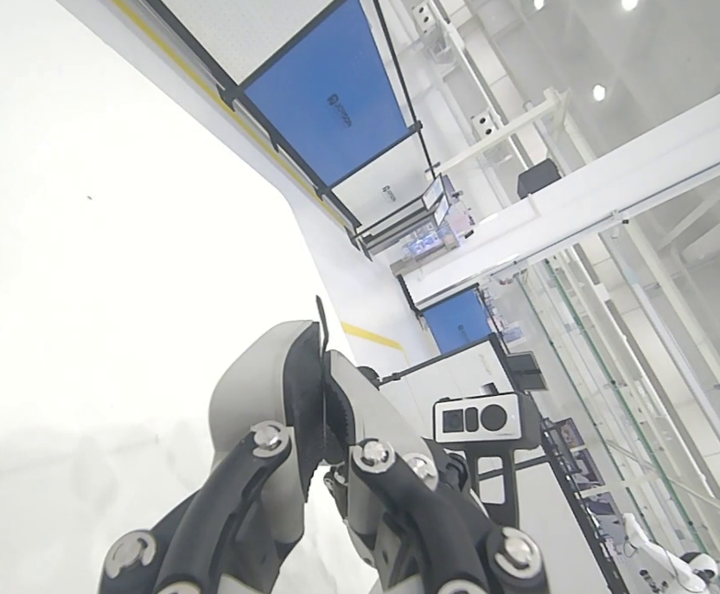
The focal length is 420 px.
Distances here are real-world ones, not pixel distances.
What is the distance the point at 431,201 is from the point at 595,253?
77.15 inches

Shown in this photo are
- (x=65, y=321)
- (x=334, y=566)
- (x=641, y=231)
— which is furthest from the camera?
(x=641, y=231)

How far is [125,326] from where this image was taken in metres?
0.243

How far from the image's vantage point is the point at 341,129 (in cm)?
316.8

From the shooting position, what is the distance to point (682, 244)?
13.262 feet

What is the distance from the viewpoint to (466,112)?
4705 millimetres

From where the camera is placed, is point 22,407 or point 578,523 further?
point 578,523

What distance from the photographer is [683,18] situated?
3.132m

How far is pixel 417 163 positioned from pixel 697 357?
10.671ft

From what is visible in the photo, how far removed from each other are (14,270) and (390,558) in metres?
0.231

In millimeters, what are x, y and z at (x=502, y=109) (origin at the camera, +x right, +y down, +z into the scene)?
(1572, -2070, 4893)

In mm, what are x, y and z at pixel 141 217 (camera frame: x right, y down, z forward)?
(-180, -65, 314)

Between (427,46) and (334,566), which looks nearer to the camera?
(334,566)

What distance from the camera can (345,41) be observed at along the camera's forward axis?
256.3 cm

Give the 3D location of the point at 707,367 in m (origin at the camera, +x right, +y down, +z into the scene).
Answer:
(3.272, 0.680, 3.939)

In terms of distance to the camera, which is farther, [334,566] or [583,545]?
[583,545]

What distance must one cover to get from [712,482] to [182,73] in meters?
5.858

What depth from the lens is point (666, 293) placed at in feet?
13.267

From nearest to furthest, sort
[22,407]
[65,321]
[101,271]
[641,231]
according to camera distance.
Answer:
1. [22,407]
2. [65,321]
3. [101,271]
4. [641,231]

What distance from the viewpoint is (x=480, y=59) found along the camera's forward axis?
4996 mm

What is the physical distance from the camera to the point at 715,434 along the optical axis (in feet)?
12.493

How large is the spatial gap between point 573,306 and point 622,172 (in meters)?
2.063

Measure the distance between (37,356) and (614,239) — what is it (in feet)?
16.337
